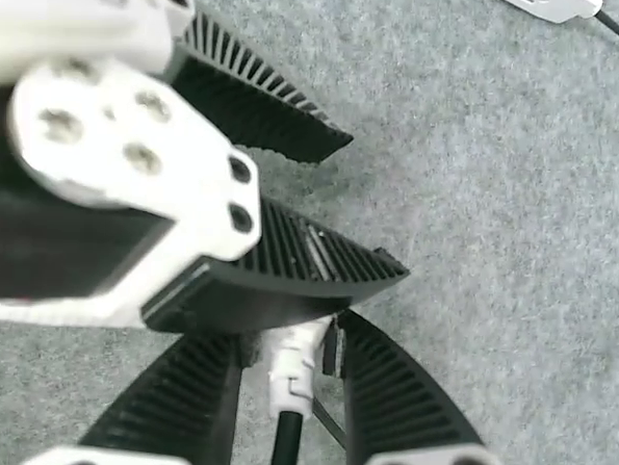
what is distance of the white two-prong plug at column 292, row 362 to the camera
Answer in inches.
The distance between the camera and the white two-prong plug at column 292, row 362 comes out to 4.6 inches.
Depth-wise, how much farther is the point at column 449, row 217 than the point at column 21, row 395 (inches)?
Subtracting the depth of the point at column 21, row 395 from that of the point at column 449, row 217 gives 2.2 inches.
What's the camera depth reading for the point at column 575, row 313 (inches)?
In this image, the depth of the point at column 575, row 313 is roughly 11.2 inches.
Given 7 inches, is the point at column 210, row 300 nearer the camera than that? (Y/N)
Y
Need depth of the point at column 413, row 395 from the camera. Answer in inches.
The point at column 413, row 395 is at a depth of 3.7 inches.
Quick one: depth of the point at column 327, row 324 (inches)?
The camera is separated from the point at column 327, row 324 by 4.8 inches.
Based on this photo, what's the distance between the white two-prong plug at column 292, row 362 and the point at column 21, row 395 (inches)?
Going straight from the white two-prong plug at column 292, row 362 to the point at column 21, row 395 covers 6.0 inches.
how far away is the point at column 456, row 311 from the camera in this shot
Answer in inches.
The depth of the point at column 456, row 311 is 10.4 inches.
